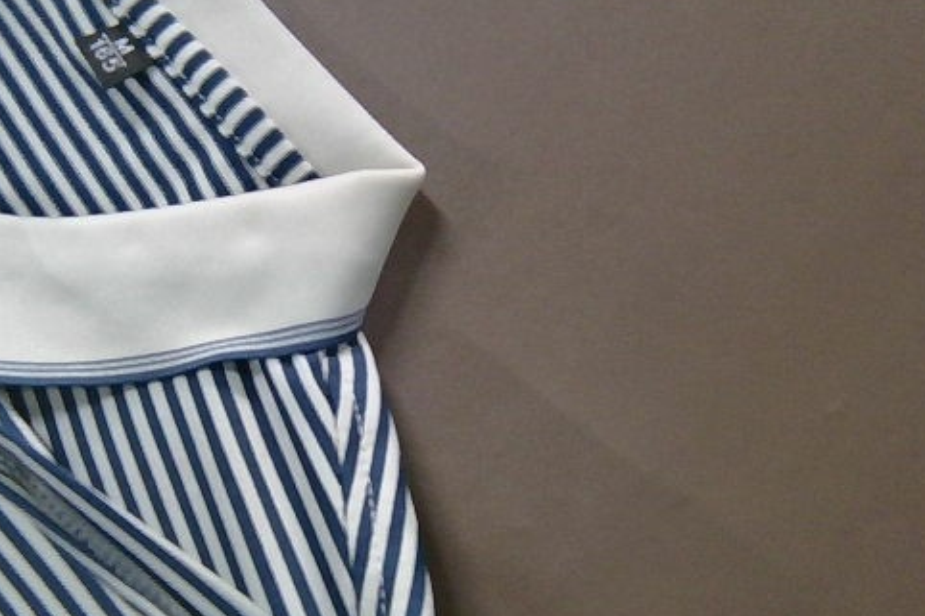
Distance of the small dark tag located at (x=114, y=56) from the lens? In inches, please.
8.7 in.
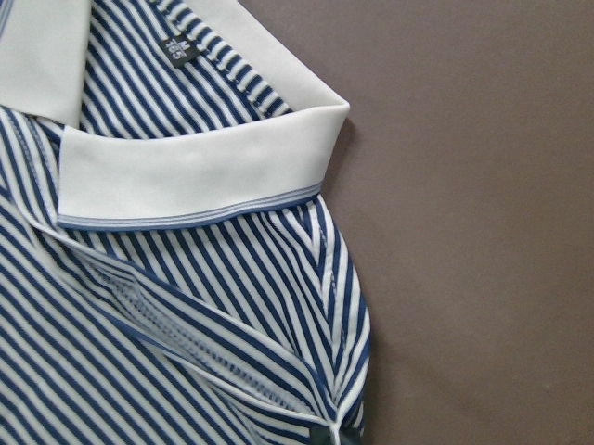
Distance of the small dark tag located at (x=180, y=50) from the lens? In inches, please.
7.9 in.
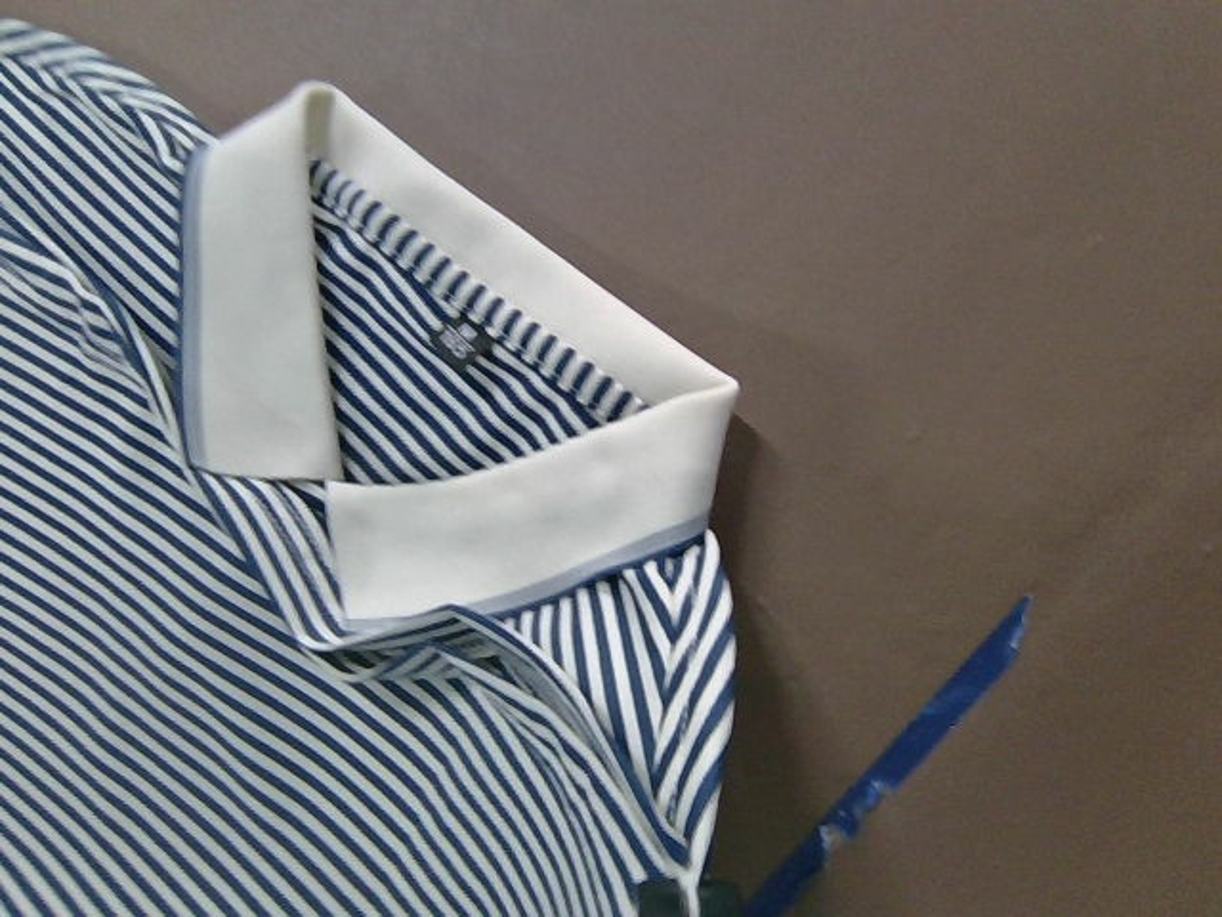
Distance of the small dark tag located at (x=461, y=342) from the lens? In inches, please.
10.3 in.
